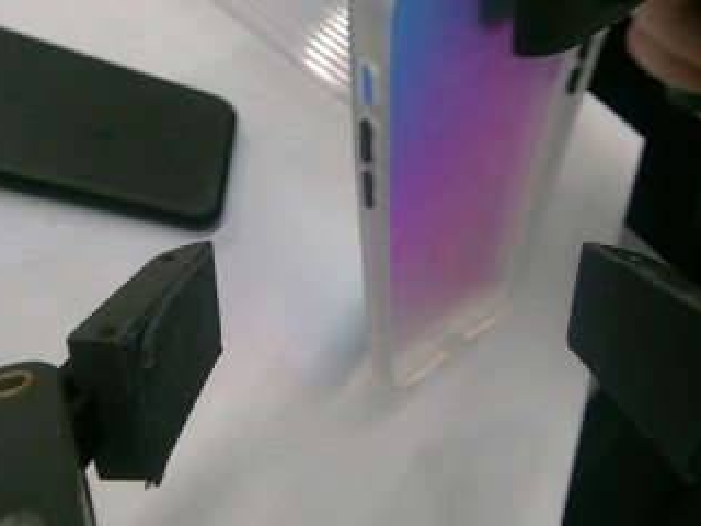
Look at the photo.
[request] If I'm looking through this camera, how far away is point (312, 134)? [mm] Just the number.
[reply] 265
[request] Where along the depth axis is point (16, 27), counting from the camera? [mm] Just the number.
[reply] 219
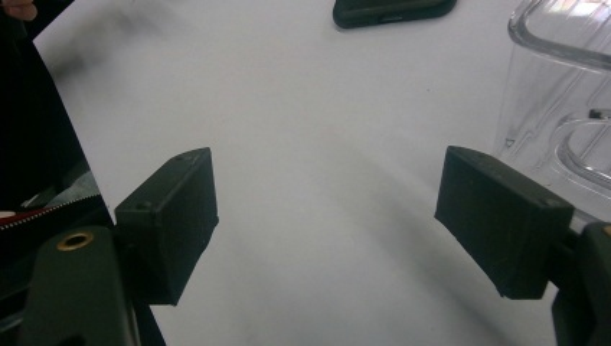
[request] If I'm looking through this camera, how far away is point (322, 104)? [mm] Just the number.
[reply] 189
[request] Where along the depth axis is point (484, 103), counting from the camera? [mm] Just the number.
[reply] 149
